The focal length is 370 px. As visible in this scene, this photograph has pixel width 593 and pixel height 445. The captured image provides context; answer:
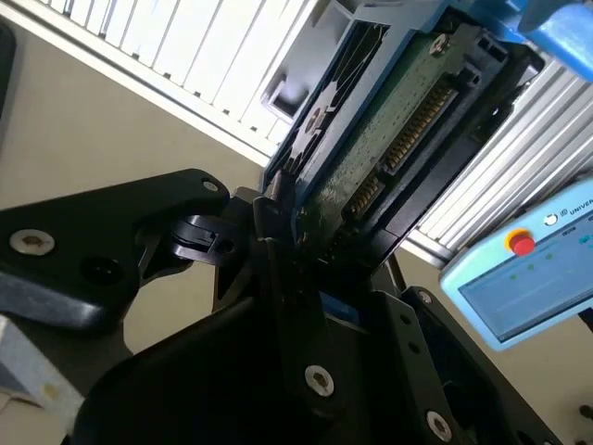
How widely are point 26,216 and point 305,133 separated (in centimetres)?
11.8

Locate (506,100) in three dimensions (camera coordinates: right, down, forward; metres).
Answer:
(0.051, -0.029, 0.088)

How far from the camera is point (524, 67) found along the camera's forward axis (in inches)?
3.33

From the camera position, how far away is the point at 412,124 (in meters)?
0.096

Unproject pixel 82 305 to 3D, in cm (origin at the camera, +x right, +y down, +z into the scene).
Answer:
(-3.6, 1.4, 6.2)

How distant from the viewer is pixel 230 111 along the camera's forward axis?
465mm

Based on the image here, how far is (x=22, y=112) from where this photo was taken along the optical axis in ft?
4.239

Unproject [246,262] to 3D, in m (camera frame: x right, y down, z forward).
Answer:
(-0.014, 0.012, 0.105)

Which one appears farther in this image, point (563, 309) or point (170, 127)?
point (170, 127)

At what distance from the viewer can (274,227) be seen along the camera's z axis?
11.3 centimetres

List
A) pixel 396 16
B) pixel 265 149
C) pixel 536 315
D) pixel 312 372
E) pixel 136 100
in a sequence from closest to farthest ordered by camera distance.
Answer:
1. pixel 312 372
2. pixel 396 16
3. pixel 265 149
4. pixel 536 315
5. pixel 136 100

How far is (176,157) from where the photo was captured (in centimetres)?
135.5

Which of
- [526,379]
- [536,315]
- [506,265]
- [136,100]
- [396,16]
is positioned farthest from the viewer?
[526,379]

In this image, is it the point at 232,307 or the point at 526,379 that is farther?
the point at 526,379

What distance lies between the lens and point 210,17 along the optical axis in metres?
0.409

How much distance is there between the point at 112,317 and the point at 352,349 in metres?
0.055

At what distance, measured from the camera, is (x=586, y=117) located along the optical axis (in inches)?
17.69

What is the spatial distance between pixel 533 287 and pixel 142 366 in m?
0.622

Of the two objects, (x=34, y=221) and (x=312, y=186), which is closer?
(x=34, y=221)

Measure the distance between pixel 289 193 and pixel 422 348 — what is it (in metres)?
0.073

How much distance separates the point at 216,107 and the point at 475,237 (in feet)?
1.360

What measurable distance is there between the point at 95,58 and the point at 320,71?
267 mm

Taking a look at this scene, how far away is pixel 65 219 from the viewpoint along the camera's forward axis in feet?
0.245
